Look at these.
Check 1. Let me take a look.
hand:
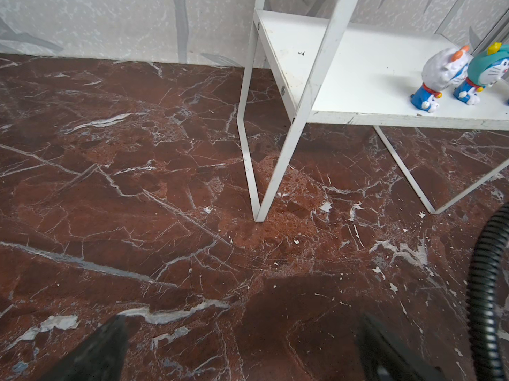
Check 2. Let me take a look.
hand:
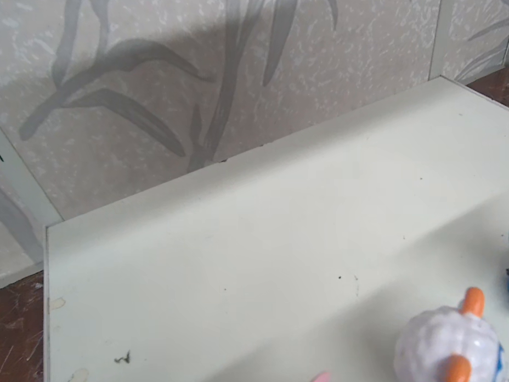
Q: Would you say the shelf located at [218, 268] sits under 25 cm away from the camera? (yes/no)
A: Yes
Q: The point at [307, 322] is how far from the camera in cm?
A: ~14.8 cm
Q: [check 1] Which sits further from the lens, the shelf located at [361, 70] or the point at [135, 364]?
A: The shelf located at [361, 70]
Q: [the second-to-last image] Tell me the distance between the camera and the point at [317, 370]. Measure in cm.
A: ~23.1 cm
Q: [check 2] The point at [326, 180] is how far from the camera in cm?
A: ~21.4 cm
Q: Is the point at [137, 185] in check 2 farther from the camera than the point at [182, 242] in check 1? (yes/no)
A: Yes
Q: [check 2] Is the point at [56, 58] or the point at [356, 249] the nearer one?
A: The point at [356, 249]
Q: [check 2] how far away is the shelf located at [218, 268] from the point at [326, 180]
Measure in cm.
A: ~8.0 cm
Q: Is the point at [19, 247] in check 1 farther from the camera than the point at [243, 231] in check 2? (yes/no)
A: Yes
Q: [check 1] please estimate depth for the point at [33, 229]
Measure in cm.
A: ~25.2 cm
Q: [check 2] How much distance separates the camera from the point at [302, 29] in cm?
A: ~49.2 cm
